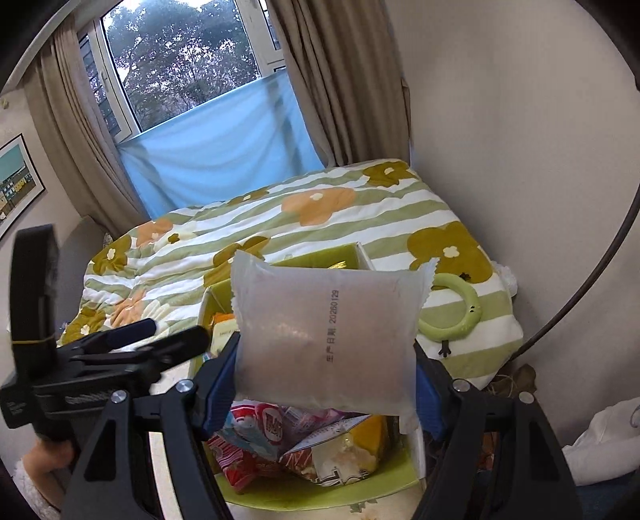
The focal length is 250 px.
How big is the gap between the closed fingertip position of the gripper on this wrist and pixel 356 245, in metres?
0.25

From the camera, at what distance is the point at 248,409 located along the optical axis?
0.677 ft

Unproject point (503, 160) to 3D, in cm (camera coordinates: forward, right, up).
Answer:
(64.9, 67.5, 41.2)

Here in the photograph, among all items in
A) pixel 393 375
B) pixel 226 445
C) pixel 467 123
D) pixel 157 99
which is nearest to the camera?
pixel 393 375

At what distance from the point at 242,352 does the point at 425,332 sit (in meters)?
0.55

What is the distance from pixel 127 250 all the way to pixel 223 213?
0.68 m

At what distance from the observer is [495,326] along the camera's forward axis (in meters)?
0.52

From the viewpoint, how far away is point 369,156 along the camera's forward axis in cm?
149.8

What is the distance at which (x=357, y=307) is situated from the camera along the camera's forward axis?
0.372ft

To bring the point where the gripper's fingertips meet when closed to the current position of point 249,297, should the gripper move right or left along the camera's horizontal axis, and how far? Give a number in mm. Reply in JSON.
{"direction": "left", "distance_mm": 36}

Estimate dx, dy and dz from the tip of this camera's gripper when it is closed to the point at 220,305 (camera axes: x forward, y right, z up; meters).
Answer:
(0.261, -0.170, -0.019)

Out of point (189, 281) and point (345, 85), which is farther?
point (345, 85)

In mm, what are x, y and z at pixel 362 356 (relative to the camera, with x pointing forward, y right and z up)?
(107, 19, -38)

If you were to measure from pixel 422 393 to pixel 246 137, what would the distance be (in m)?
1.67

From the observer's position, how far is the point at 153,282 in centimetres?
103.1

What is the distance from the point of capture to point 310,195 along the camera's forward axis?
1.05 m

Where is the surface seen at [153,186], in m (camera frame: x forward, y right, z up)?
(1.435, -1.245, 0.640)

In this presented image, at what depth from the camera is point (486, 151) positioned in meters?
0.73

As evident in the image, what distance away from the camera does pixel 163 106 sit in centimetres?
109.5

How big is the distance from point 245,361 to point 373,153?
1.67 m

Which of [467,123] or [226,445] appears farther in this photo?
[467,123]

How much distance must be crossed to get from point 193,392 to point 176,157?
5.850 feet

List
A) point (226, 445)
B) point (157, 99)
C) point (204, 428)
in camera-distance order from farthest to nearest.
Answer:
point (157, 99) > point (226, 445) > point (204, 428)

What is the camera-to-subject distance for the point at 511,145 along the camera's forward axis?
579 millimetres

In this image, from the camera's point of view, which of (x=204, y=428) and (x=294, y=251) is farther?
(x=294, y=251)

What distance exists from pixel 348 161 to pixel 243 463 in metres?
1.56

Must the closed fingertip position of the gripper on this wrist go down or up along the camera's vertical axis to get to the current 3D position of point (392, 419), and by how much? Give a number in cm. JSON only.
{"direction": "down", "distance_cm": 11.9}
